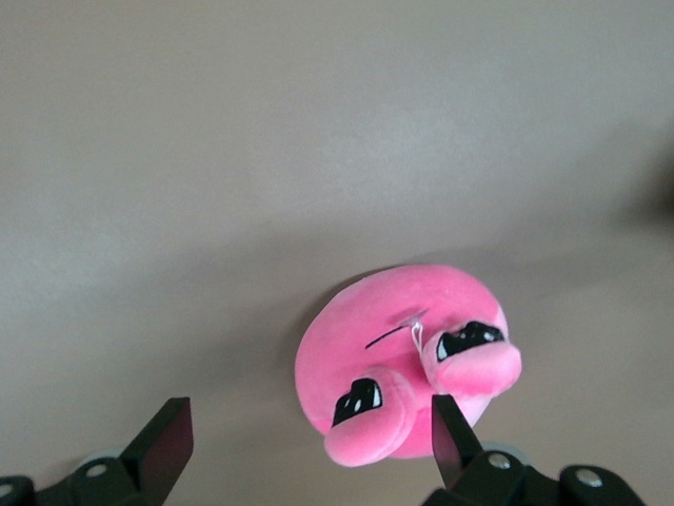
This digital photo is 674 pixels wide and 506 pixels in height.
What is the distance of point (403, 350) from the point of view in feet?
0.906

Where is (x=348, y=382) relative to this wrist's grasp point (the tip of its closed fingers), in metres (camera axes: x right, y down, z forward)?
(0.017, 0.031, 0.126)

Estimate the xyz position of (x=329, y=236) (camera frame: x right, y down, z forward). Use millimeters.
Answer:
(-10, -18, 403)

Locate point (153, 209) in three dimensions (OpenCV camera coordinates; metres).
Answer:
(-0.185, -0.045, 0.404)

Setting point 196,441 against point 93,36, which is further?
point 196,441

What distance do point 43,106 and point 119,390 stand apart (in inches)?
11.67

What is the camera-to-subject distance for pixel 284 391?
0.429 meters

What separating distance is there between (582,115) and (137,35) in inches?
16.77

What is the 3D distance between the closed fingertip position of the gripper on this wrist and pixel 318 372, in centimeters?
15.5

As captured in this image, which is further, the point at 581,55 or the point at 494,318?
the point at 581,55

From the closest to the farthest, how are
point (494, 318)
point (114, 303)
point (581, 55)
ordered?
point (494, 318) < point (581, 55) < point (114, 303)

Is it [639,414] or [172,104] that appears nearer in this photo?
[172,104]

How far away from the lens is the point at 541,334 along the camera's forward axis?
413 millimetres

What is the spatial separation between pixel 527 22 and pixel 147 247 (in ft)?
1.379

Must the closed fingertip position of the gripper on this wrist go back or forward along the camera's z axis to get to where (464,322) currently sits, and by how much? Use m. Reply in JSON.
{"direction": "forward", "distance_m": 0.108}

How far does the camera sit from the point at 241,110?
38.7cm

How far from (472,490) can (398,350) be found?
18.5cm

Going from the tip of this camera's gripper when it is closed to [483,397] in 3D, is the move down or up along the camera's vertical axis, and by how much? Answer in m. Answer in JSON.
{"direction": "down", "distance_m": 0.024}

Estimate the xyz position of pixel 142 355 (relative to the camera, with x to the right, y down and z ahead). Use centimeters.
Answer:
(-20.8, 10.7, 42.7)

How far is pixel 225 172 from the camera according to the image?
0.397 meters

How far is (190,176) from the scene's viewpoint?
1.306 feet

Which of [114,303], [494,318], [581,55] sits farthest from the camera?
[114,303]

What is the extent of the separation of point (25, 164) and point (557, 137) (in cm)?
51.9

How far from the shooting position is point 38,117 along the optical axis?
393 millimetres

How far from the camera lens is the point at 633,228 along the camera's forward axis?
0.394 meters

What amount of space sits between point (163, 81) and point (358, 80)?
0.185 m

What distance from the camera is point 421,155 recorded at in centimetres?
38.9
